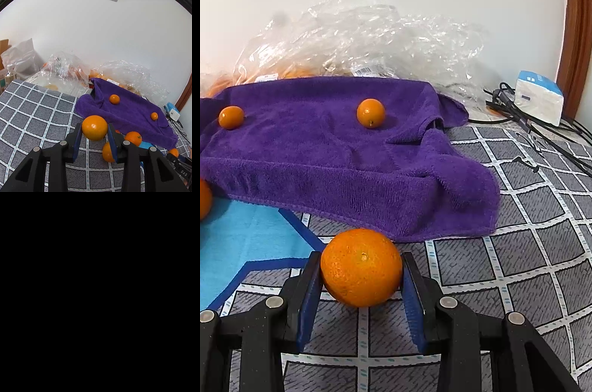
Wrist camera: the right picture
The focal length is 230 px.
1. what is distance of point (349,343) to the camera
Point (349,343) appears at a camera distance of 101 mm.
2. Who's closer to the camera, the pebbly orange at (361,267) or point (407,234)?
In this photo, of the pebbly orange at (361,267) and point (407,234), the one closer to the camera is the pebbly orange at (361,267).
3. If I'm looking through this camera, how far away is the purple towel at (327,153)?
Seen from the camera, the purple towel at (327,153) lies at a depth of 203 mm.
